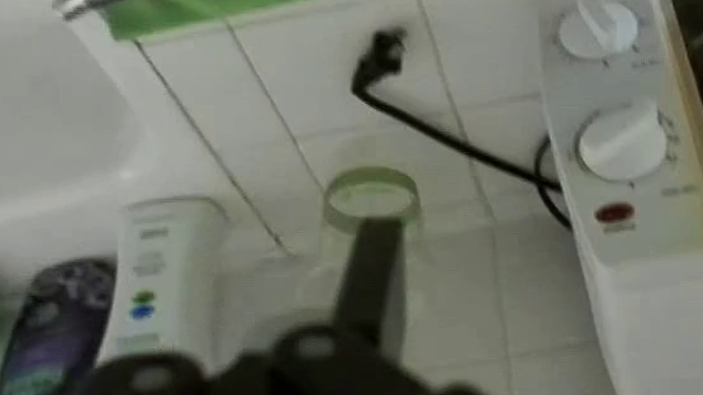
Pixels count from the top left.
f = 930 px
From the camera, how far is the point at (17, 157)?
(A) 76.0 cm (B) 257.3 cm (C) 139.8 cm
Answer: (A)
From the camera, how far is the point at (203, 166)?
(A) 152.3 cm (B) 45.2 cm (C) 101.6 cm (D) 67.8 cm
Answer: (D)
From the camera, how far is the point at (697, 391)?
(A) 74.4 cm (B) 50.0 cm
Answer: (B)
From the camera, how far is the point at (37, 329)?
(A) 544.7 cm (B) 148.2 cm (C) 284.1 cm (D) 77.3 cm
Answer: (D)
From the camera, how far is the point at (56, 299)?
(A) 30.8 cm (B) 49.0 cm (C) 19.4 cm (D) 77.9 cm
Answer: (D)
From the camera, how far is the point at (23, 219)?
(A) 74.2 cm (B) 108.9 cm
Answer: (A)
